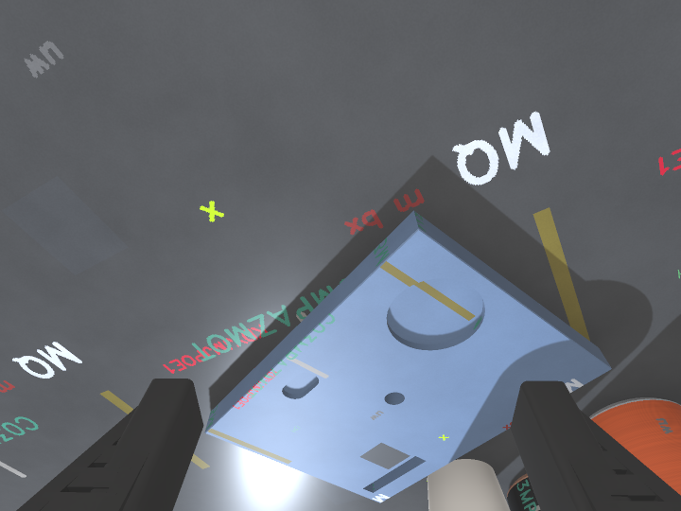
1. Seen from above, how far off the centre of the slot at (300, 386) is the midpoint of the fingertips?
about 14.1 cm
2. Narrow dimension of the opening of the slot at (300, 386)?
about 1.4 cm
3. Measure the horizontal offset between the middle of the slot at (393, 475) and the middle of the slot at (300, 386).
about 11.7 cm
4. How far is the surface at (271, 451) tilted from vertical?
about 90 deg
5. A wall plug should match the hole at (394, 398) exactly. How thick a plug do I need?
about 1.2 cm
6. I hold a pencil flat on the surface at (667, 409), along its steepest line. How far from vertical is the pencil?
about 0 deg
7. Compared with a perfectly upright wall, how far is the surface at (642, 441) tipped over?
about 0 deg
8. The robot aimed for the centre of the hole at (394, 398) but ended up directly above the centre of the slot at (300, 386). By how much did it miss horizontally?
about 5.7 cm
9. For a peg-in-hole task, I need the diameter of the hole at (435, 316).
about 5.0 cm
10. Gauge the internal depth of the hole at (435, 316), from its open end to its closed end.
about 0.4 cm
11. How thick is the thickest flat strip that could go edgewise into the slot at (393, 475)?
about 1.0 cm
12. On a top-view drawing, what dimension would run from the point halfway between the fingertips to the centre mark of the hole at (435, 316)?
about 9.5 cm
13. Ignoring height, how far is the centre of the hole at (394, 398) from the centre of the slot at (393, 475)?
about 8.8 cm
